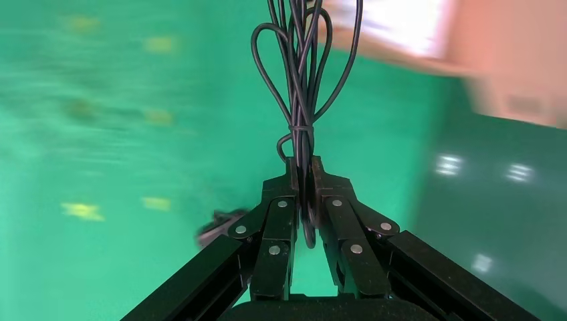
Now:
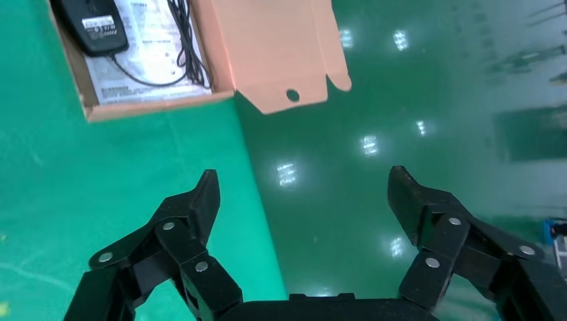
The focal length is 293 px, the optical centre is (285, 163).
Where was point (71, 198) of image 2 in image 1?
[219, 92]
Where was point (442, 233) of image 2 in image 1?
on the gripper
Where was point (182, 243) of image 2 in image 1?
on the gripper
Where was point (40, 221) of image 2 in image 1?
[187, 103]
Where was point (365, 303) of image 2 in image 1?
on the gripper
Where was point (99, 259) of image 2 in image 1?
on the gripper
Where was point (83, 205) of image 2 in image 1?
[227, 104]
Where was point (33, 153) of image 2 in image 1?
[204, 29]
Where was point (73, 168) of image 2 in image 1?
[232, 60]
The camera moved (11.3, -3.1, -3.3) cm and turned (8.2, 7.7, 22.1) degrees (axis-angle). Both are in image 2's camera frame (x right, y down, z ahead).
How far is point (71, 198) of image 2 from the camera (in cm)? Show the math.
In image 1: (219, 92)
Lens distortion: small
Corrected for the turn = (219, 92) rotated by (-8.2, -7.7, -22.1) degrees = (164, 170)
Disparity in x = 164 - 71 = 93 px
Pixels from centre = 164 - 285 = -121 px
Depth = (focal length * move right - pixels from centre * move ahead) / disparity = (293 * 11.3 - (-121) * (-3.3)) / 93 = (3310.9 - 399.3) / 93 = 2911.6 / 93 = 31.3 cm
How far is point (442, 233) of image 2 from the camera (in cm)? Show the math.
In image 1: it moves with the camera, so can't triangulate
Depth ≈ 9.6 cm
